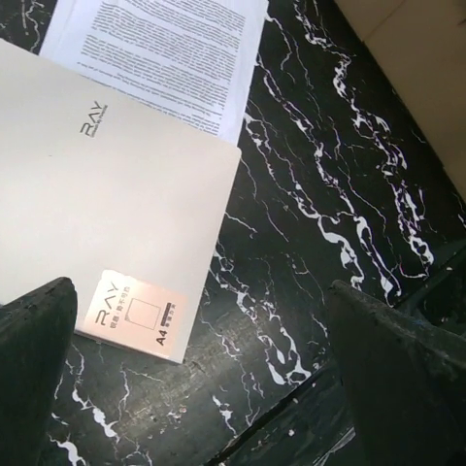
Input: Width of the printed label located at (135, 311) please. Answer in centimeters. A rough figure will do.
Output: 8 cm
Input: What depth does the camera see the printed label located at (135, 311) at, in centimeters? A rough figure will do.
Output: 37 cm
